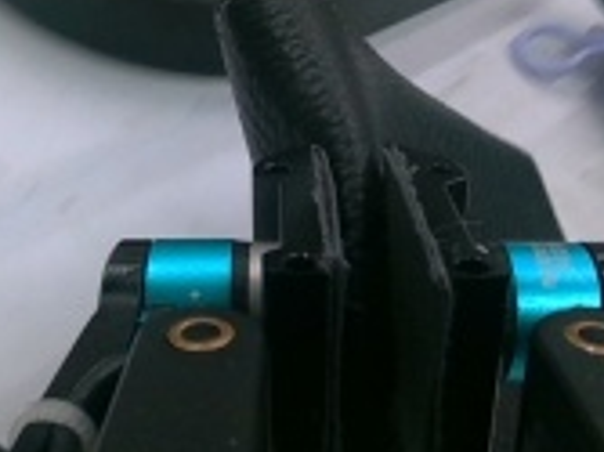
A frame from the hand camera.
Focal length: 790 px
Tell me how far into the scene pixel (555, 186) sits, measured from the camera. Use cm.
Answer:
26.9 centimetres
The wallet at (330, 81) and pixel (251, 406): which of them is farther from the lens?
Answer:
The wallet at (330, 81)
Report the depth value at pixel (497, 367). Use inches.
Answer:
3.2 inches
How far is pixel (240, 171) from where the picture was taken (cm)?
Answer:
22.3 centimetres
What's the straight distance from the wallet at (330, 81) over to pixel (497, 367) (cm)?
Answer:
5.8 centimetres
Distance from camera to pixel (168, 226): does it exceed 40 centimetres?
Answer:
No
